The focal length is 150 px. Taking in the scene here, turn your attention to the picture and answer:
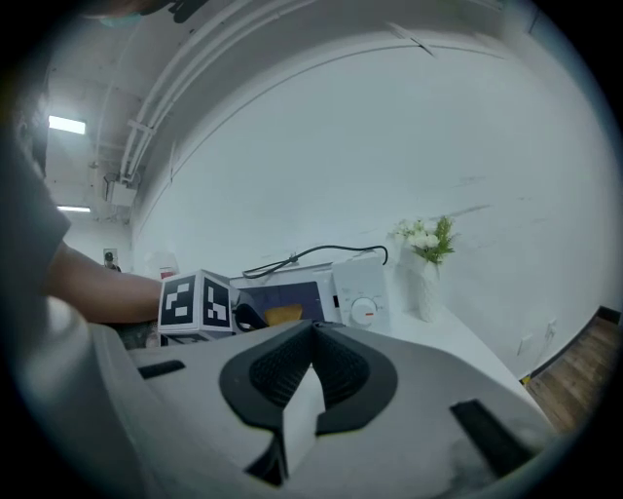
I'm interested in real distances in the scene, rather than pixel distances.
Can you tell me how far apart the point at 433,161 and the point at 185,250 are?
175.4 centimetres

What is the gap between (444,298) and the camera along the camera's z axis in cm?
38.0

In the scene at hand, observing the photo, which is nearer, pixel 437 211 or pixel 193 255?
pixel 437 211

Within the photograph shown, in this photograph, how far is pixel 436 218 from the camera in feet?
1.400

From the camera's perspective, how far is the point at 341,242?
560 millimetres

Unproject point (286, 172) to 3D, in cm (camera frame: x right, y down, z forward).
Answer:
(-11.8, -35.4, 65.0)

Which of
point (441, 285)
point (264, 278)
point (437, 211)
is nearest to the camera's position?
point (264, 278)

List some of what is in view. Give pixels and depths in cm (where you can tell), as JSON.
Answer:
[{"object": "microwave", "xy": [320, 287], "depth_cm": 27.4}, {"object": "container", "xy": [285, 315]}]

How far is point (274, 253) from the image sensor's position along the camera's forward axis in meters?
0.678

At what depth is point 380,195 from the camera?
0.501 m

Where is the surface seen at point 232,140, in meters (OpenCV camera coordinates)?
(-0.554, -0.737, 0.821)

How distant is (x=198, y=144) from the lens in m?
1.030

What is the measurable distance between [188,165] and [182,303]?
1.691 m

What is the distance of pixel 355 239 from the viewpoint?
0.539 m

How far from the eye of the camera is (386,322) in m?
0.203

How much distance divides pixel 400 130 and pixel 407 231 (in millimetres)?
431

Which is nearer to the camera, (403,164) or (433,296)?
(433,296)

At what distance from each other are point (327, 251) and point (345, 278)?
1.164ft
